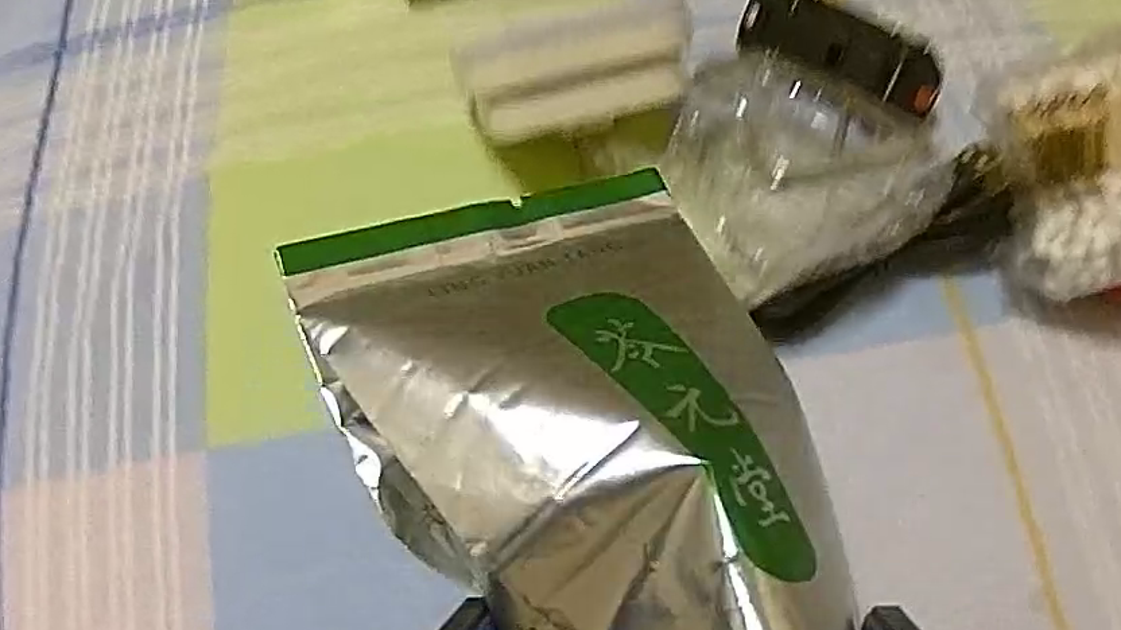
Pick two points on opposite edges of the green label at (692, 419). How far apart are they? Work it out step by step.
Real span: about 5.3 cm
Opposite edges: (586, 295), (817, 567)
Apparent span = sqrt((817 - 586)^2 + (567 - 295)^2) = 357 px
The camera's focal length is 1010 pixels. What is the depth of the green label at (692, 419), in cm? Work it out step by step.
Depth = focal length * real span / apparent span = 1010 * 5.3 / 357 = 15.0 cm
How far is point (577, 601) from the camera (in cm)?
13.1
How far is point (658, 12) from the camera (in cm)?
25.1
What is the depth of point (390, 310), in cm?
14.6
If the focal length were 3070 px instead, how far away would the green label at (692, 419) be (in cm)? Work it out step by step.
Depth = focal length * real span / apparent span = 3070 * 5.3 / 357 = 45.6 cm
